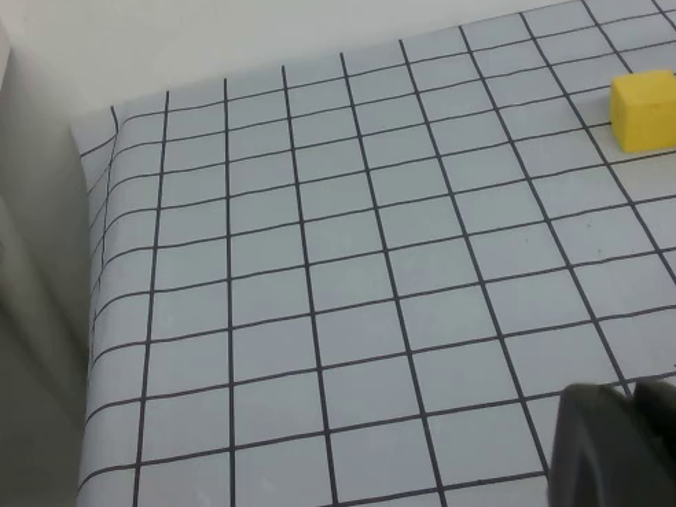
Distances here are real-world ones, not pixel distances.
the point at 352,421–the point at 188,18 distance - 41 cm
the point at 570,220–the point at 127,419 distance - 30 cm
spatial distance the point at 518,179 to the point at 331,316 - 17 cm
depth order the point at 348,364 vs the point at 518,179 - farther - the point at 518,179
the point at 352,421 camera distance - 45 cm
the point at 188,18 range from camera - 70 cm
the point at 127,419 depth value - 48 cm
estimated depth of the point at 570,220 - 54 cm
